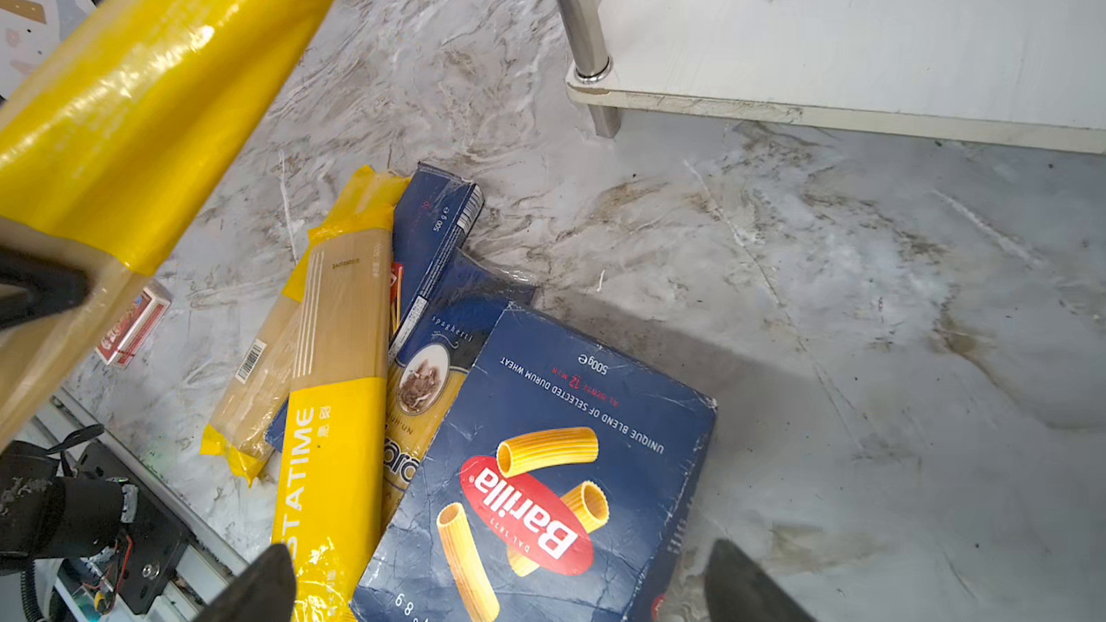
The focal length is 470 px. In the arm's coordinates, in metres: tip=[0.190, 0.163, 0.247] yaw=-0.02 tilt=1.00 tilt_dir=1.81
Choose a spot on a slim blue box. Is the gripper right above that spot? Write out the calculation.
Slim blue box: at (444, 214)
Where the gripper would land: (626, 570)
Gap right in the picture ≈ -0.134 m
Gap up in the picture ≈ 0.258 m
Picture right, in the arm's axes = (cos(yaw), sin(yaw)) = (cos(-0.02), sin(-0.02)) = (1.000, -0.020)
Picture up, in the arm's axes = (-sin(yaw), cos(yaw)) = (0.020, 1.000)
Move = gap right × picture right + gap up × picture up = -0.134 × (1.000, -0.020) + 0.258 × (0.020, 1.000) = (-0.129, 0.261) m
Goal = tip + move = (0.190, 0.163) + (-0.129, 0.261) = (0.061, 0.424) m
Distance to move = √((-0.129)² + 0.261²) = 0.291 m
Lined up (within 0.02 m)? 0.291 ≥ 0.02, so no
